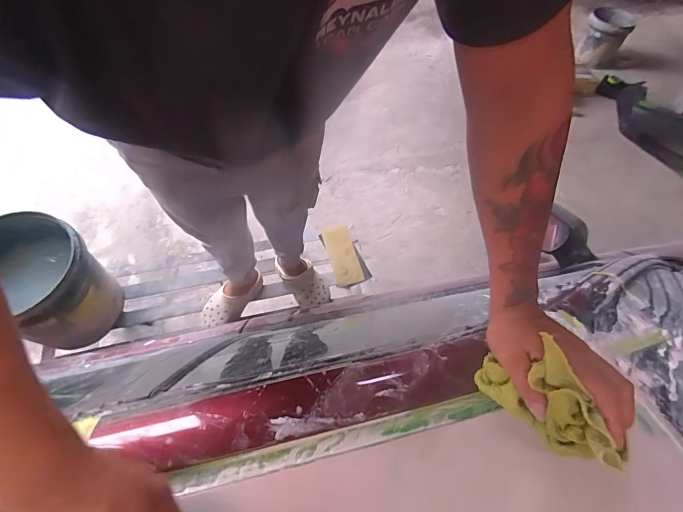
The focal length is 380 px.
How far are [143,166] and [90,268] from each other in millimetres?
577

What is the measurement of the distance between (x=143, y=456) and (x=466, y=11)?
1.425ft

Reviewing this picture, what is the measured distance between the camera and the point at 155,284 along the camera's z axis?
1315 mm

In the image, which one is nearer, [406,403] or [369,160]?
[406,403]

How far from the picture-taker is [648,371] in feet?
1.60

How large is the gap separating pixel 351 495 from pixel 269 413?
10.1 centimetres

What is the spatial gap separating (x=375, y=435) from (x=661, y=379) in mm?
394

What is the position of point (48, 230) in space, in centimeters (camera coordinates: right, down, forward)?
(-78.4, -6.8, 102.8)

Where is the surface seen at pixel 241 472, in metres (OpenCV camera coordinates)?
(-0.087, 0.188, 0.334)

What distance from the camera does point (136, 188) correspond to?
2426 millimetres

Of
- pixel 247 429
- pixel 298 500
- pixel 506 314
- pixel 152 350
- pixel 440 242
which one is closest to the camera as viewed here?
pixel 298 500

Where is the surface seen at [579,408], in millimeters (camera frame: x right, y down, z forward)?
(202, 130, 327)

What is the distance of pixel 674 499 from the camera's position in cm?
37.0

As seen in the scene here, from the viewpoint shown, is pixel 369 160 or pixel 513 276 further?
pixel 369 160

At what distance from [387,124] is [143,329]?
2.02 meters

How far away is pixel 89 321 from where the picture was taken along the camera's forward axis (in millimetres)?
1092

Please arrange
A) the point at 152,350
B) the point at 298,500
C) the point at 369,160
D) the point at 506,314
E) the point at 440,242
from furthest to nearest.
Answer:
the point at 369,160 > the point at 440,242 > the point at 152,350 > the point at 506,314 > the point at 298,500

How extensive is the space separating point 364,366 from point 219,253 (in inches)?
27.15

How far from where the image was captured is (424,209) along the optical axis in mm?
2390

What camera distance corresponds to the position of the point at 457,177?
8.644 feet

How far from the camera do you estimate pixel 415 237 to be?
7.473 feet

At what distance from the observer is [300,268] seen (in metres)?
1.26

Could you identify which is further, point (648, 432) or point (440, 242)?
point (440, 242)
